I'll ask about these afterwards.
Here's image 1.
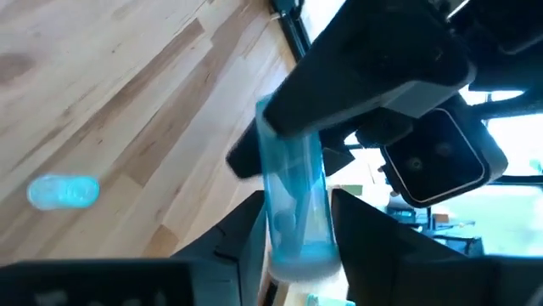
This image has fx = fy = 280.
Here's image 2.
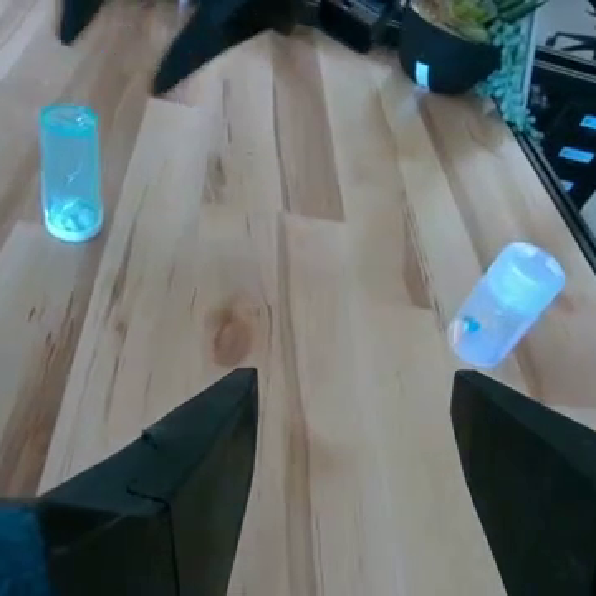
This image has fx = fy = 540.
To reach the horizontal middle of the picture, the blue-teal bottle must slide right.
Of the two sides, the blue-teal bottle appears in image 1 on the left.
